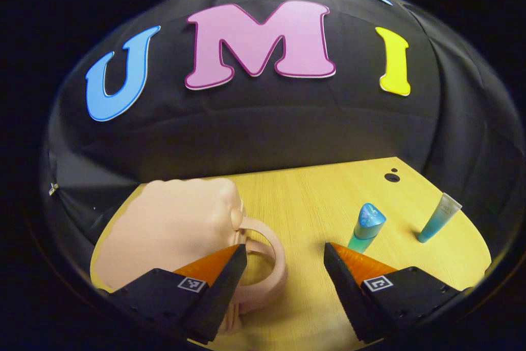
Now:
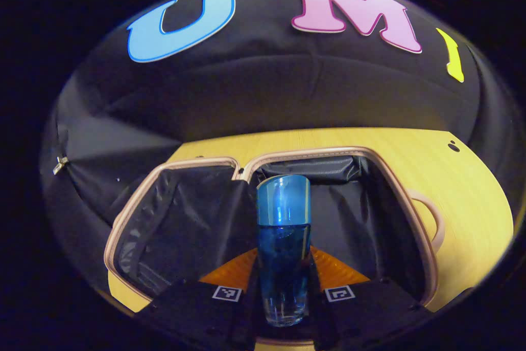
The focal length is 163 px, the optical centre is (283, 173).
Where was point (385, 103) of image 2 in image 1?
[296, 141]
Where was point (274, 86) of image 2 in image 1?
[190, 141]
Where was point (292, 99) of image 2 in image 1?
[207, 150]
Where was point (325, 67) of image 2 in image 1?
[227, 120]
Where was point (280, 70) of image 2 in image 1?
[192, 127]
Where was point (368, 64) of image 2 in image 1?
[269, 107]
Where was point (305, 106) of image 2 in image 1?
[219, 155]
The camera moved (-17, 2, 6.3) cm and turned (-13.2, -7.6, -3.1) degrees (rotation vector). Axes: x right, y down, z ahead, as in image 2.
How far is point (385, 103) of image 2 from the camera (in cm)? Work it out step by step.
Same point in image 1: (296, 141)
Lens distortion: too large to triangulate
Depth ≈ 33.4 cm
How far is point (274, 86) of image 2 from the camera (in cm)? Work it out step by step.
Same point in image 1: (190, 141)
Lens distortion: too large to triangulate
Depth ≈ 31.0 cm
